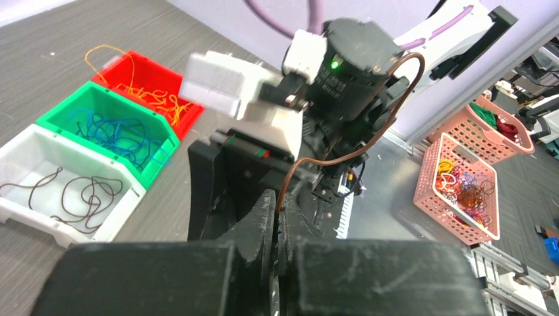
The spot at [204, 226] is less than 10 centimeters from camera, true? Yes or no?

no

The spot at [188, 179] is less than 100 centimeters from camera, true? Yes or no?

yes

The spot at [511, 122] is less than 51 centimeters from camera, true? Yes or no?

no

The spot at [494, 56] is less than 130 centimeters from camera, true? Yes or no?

yes

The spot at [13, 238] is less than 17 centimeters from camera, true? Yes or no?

no

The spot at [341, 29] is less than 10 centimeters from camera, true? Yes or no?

no

